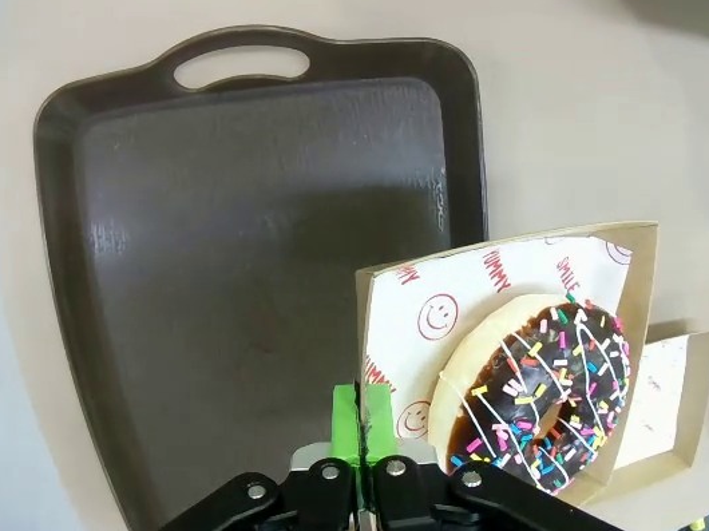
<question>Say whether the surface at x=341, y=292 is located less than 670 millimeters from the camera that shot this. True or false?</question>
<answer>true</answer>
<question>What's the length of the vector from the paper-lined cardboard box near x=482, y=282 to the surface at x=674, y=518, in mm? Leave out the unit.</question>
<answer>491</answer>
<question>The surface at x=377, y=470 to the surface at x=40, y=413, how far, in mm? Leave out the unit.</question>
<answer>354</answer>
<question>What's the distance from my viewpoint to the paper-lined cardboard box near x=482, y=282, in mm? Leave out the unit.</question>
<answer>161</answer>
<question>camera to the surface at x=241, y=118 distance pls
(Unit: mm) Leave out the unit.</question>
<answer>298</answer>
